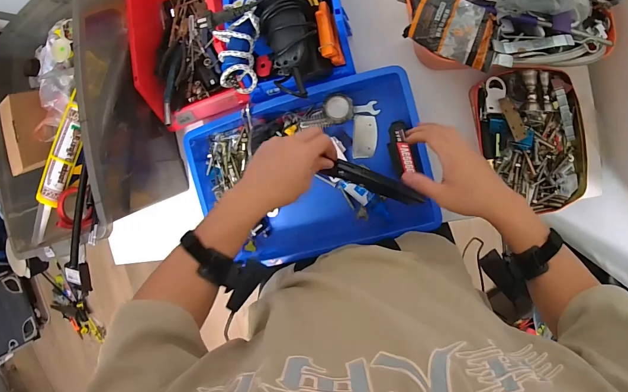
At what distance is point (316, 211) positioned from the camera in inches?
28.42

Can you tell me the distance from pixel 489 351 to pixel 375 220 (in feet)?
1.48

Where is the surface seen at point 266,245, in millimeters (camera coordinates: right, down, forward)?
(-98, 100, 732)

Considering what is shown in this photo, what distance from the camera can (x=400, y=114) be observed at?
626mm

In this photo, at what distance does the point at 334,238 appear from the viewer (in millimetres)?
711

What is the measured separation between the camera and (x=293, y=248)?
719mm

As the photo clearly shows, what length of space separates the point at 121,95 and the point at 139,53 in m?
0.10

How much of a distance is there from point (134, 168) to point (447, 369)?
607 millimetres

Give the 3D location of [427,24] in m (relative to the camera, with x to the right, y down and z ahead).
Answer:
(0.155, -0.244, 0.455)

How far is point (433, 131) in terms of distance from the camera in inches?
17.57

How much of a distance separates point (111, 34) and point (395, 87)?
579 millimetres

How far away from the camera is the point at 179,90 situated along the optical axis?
2.204ft

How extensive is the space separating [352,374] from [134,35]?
70.5 centimetres

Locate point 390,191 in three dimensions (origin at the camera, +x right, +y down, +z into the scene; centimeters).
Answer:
(11.7, -0.7, 55.0)

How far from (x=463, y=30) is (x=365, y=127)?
27.5 cm

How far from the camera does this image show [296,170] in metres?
0.42

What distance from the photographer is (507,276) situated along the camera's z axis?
41.1 centimetres

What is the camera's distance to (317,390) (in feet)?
0.74
